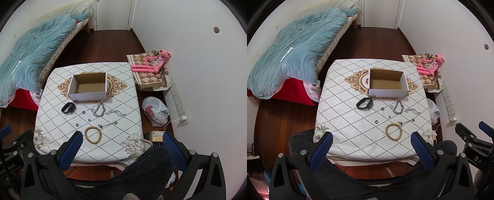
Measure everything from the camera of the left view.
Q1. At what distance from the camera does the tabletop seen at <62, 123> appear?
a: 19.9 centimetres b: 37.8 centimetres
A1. b: 37.8 centimetres

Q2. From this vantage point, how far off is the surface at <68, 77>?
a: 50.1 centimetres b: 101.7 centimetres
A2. a: 50.1 centimetres

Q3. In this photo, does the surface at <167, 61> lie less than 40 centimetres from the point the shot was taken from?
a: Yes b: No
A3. b: No

